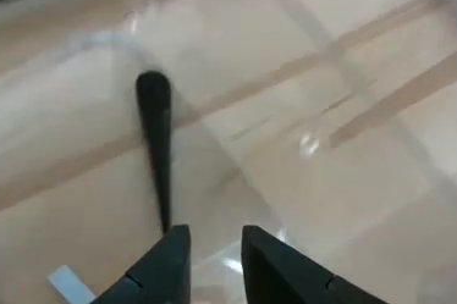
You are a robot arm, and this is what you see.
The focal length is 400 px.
How far in the gripper's pointing direction does the black utensil at pixel [154, 136] lie beyond the fingertips? Roughly 8.2cm.
Give me the side offset to the black utensil at pixel [154, 136], measured from the fingertips. Roughly 2.4cm to the left.
How far above or below the gripper's pointing line is the black utensil at pixel [154, 136] in the wrist camera image? Target offset 1.0cm up.
